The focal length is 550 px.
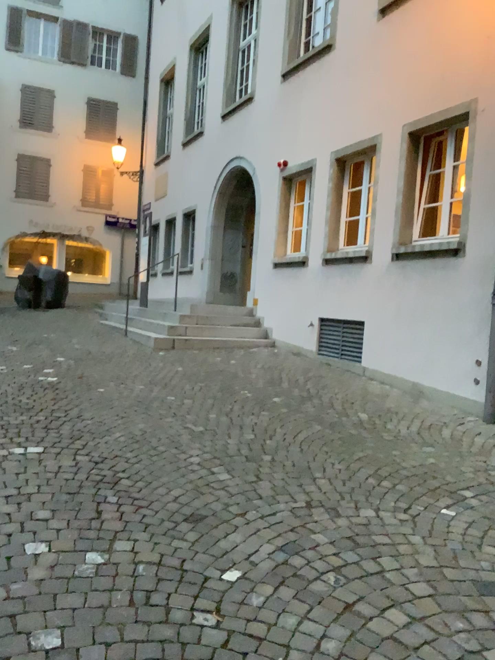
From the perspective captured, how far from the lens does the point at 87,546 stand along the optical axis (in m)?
2.48

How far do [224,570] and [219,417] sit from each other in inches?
89.0

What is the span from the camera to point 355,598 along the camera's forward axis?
7.45 ft

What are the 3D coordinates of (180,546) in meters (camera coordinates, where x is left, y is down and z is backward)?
(0.31, 1.04, -2.56)

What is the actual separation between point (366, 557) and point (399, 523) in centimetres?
44

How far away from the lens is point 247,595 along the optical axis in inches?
87.7

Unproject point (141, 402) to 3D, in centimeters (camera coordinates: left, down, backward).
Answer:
(93, 71, -489)

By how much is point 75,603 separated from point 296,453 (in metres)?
2.12

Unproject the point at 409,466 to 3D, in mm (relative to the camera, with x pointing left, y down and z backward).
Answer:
(-1135, 999, -3814)

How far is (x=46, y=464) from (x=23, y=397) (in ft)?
5.08

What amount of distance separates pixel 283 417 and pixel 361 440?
29.2 inches

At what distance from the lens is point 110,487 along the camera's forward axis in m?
3.13

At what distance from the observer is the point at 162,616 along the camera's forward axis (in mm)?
2053

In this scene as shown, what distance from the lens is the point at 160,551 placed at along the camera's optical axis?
250 cm

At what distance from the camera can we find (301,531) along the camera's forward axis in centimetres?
280

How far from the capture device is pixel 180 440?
4.03m

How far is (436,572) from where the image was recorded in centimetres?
250
